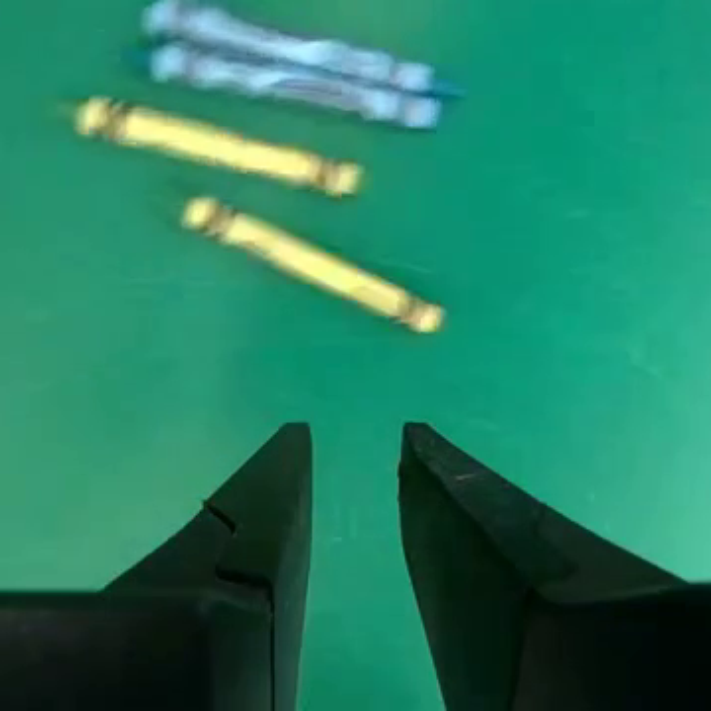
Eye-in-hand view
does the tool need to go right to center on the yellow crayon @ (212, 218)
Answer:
no
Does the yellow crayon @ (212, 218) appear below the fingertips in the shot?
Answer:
no
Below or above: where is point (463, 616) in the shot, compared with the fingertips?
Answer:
below
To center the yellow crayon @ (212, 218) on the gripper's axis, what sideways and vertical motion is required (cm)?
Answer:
4 cm to the left and 3 cm up
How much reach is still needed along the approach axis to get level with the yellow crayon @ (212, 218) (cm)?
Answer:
9 cm
